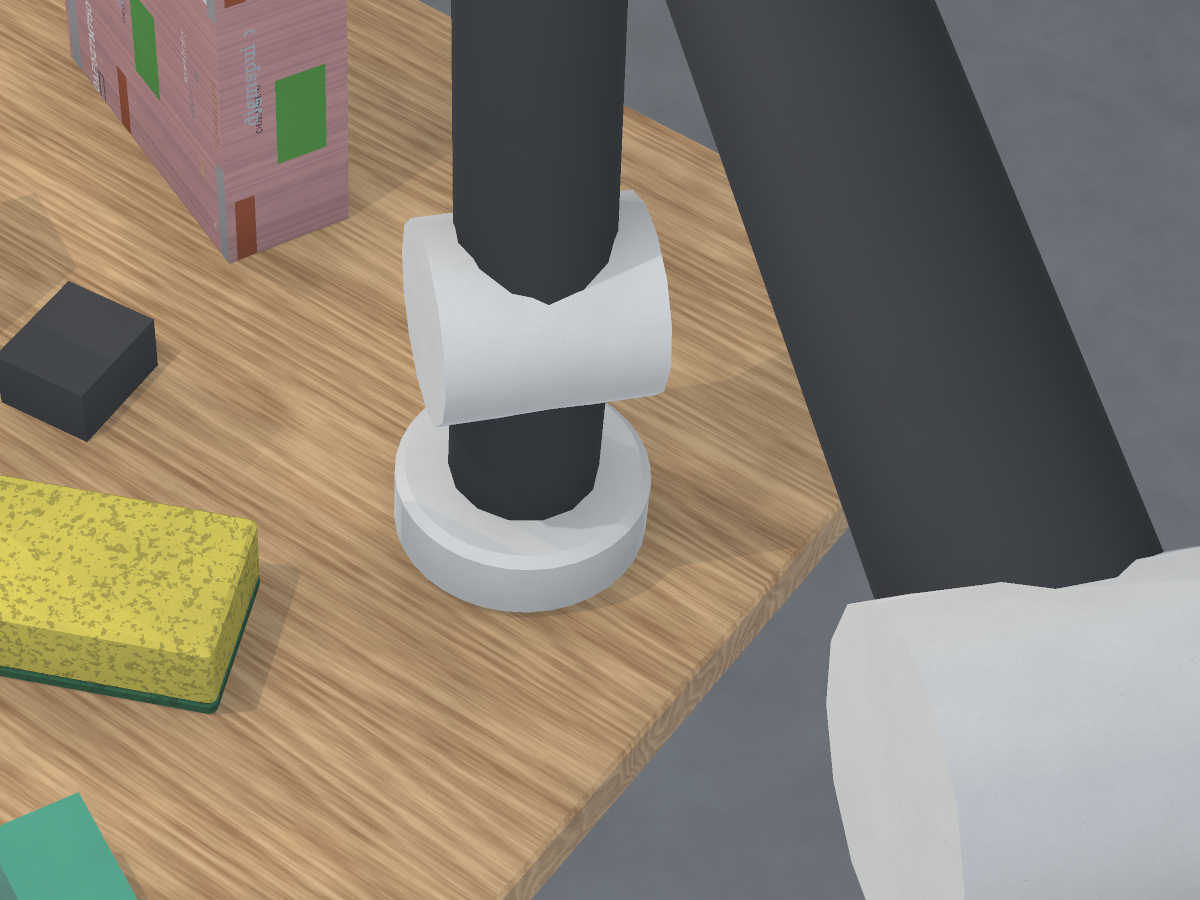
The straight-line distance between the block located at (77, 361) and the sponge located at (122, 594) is fourteen centimetres.
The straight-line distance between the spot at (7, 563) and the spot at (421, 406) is twenty centimetres.
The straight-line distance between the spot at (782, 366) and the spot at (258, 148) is twenty-five centimetres.
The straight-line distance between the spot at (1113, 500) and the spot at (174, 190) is seventy-three centimetres.
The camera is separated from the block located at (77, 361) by one hundred nine centimetres.
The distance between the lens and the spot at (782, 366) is one hundred sixteen centimetres.
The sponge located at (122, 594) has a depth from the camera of one hundred centimetres.
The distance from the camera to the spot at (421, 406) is one hundred thirteen centimetres.
